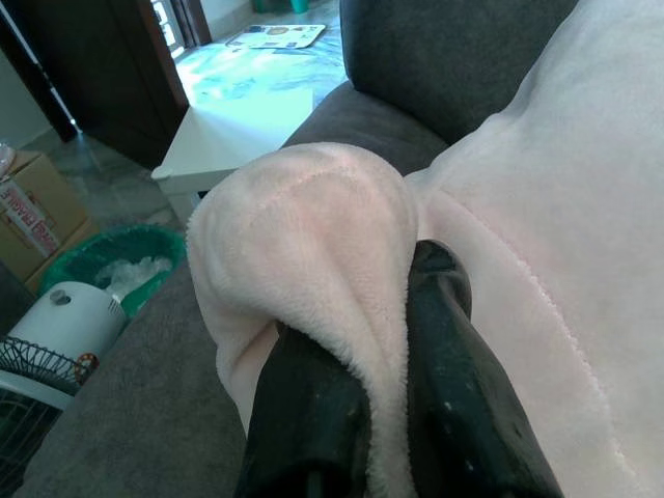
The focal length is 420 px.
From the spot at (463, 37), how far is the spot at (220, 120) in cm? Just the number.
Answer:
66.5
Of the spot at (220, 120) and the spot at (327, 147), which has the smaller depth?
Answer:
spot at (327, 147)
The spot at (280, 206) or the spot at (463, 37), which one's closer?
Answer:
spot at (280, 206)
